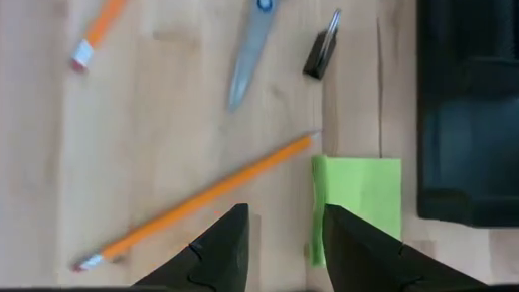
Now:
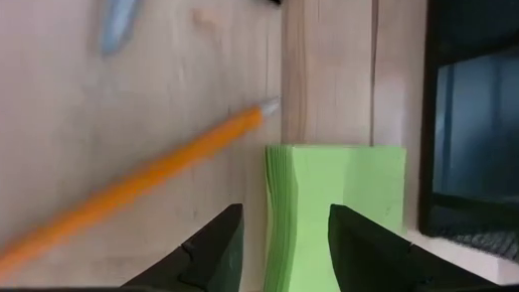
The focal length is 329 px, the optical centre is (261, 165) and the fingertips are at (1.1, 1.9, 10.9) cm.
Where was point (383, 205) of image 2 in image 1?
[389, 194]
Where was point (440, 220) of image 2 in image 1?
[431, 205]
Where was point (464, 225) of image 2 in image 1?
[451, 211]
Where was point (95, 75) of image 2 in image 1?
[226, 120]
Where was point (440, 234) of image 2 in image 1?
[433, 217]
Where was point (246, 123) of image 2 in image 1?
[302, 143]
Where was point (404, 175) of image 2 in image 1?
[401, 176]
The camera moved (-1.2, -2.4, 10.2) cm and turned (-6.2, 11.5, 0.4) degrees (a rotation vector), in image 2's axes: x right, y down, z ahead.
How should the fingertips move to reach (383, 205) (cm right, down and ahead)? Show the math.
Same point in image 1: (389, 194)
Lens distortion: small
With the camera's turn undone = (389, 194) rotated by (6.2, -11.5, -0.4) degrees = (317, 157)
Disparity in x = 317 - 383 = -66 px
Pixels from centre = 317 - 261 = 56 px
Depth = (focal length * move right - pixels from centre * move ahead) / disparity = (329 * (-1.2) - 56 * 10.2) / (-66) = (-394.8 - 571.2) / (-66) = -966 / (-66) = 14.6 cm
Right of the camera = (x - centre x) * depth / focal length = (383 - 261) * 14.6 / 329 = 5.4 cm
Down from the camera = (y - centre y) * depth / focal length = (205 - 165) * 14.6 / 329 = 1.8 cm
Offset = (right, down, depth) - fingertips = (5.4, 1.8, 14.6) - (1.1, 1.9, 10.9) = (4.3, -0.1, 3.7) cm
If I closed now, would that point be between the fingertips? no
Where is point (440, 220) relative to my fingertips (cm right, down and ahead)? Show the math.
Same point in image 1: (431, 205)
Lens distortion: small
With the camera's turn undone = (431, 205) rotated by (6.2, -11.5, -0.4) degrees = (354, 167)
Disparity in x = 354 - 440 = -86 px
Pixels from centre = 354 - 261 = 93 px
Depth = (focal length * move right - pixels from centre * move ahead) / disparity = (329 * (-1.2) - 93 * 10.2) / (-86) = (-394.8 - 948.6) / (-86) = -1343.4 / (-86) = 15.6 cm
Right of the camera = (x - centre x) * depth / focal length = (440 - 261) * 15.6 / 329 = 8.5 cm
Down from the camera = (y - centre y) * depth / focal length = (220 - 165) * 15.6 / 329 = 2.6 cm
Offset = (right, down, depth) - fingertips = (8.5, 2.6, 15.6) - (1.1, 1.9, 10.9) = (7.4, 0.7, 4.7) cm
If I closed now, would that point be between the fingertips? no
